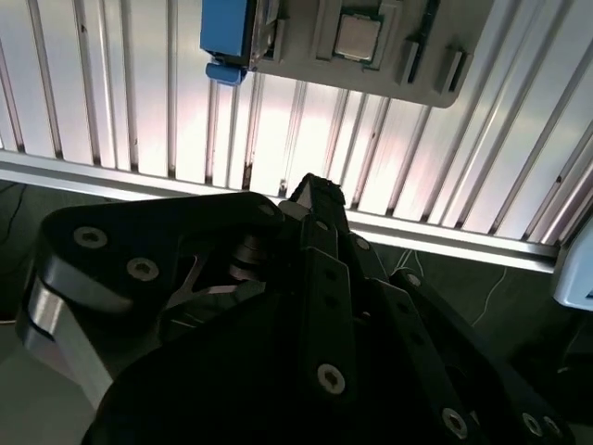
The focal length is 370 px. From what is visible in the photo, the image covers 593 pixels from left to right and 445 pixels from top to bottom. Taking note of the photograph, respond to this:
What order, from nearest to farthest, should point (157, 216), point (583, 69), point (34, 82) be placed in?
1. point (157, 216)
2. point (583, 69)
3. point (34, 82)

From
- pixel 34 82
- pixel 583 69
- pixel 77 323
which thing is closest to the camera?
pixel 77 323

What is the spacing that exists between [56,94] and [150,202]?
34.8cm

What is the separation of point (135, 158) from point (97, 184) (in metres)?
0.05

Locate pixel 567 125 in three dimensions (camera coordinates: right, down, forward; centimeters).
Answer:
(26.0, -9.1, 34.6)

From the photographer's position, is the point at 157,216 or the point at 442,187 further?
the point at 442,187

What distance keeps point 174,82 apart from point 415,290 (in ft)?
1.03

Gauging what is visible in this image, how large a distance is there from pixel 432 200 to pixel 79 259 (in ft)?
1.25

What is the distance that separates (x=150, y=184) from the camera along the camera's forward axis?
400 mm

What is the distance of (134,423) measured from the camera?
0.168 feet

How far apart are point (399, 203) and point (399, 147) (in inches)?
2.49

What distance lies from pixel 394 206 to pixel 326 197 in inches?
10.55

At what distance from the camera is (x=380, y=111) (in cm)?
35.0

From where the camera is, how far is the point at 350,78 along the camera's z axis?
32.5cm

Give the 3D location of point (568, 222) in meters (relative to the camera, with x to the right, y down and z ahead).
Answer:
(0.303, 0.002, 0.403)

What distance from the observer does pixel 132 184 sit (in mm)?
403

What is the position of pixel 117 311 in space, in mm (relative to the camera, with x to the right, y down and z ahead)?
(-33, 17, 67)

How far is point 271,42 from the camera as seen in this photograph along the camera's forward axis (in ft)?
0.91

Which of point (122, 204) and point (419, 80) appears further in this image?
point (419, 80)

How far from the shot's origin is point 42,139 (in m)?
0.38

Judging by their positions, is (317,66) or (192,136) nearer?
(317,66)

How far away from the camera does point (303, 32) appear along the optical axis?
12.10 inches

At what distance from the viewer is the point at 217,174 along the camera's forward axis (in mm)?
390
